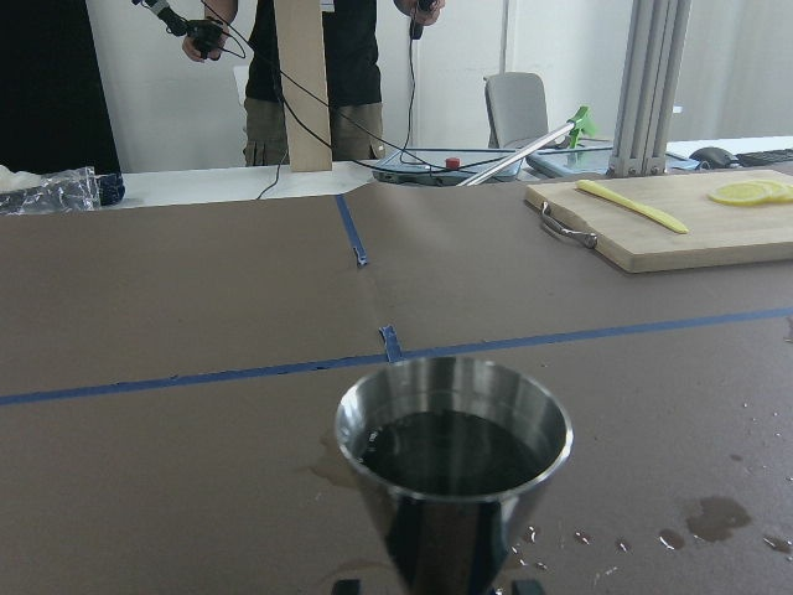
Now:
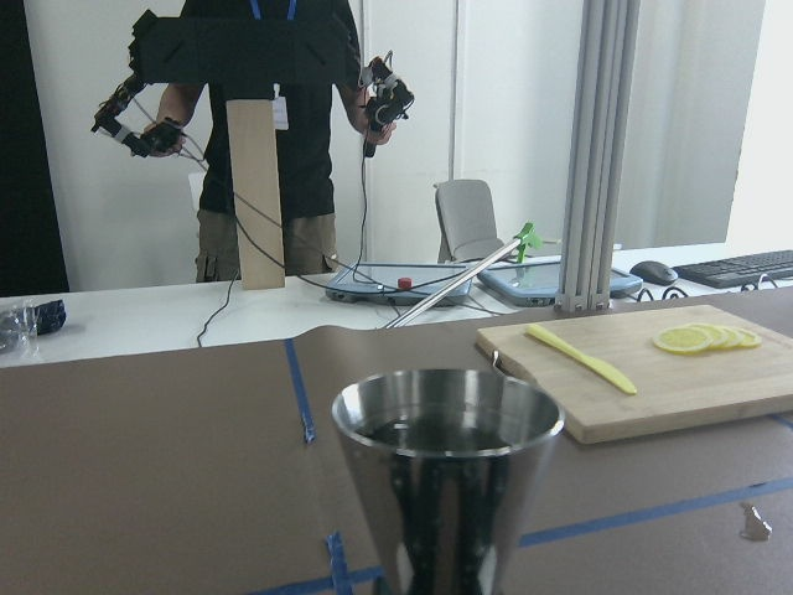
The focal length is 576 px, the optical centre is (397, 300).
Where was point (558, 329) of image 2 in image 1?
[610, 185]
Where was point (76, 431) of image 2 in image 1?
[145, 256]
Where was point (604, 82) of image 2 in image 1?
out of view
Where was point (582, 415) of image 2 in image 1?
[631, 247]
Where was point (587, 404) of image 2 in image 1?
[637, 239]
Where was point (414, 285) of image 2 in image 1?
[462, 165]
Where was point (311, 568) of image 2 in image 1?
[367, 349]
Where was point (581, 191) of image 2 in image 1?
[645, 41]
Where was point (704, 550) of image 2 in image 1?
[746, 349]
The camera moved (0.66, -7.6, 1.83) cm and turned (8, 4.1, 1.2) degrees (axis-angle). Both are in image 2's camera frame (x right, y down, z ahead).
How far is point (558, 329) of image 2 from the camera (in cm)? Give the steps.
Match in image 1: (610, 185)
Lens distortion: small
With the camera's turn undone = (610, 185) rotated by (-8, -4.1, -1.2) degrees = (559, 265)
Parallax in y = 265 - 329 = -64 px
Pixels from centre = 265 - 300 = -35 px
Depth = (focal length × move down - pixels from centre × move ahead) / parallax = (576 × (-7.6) - (-35) × 1.83) / (-64) = (-4377.6 - (-64.05)) / (-64) = -4313.55 / (-64) = 67.4 cm
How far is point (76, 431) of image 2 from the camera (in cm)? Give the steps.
Match in image 1: (145, 256)
Lens distortion: small
With the camera's turn undone = (145, 256) rotated by (-8, -4.1, -1.2) degrees = (94, 342)
Parallax in y = 342 - 431 = -89 px
Pixels from centre = 342 - 300 = 42 px
Depth = (focal length × move down - pixels from centre × move ahead) / parallax = (576 × (-7.6) - 42 × 1.83) / (-89) = (-4377.6 - 76.86) / (-89) = -4454.46 / (-89) = 50.1 cm
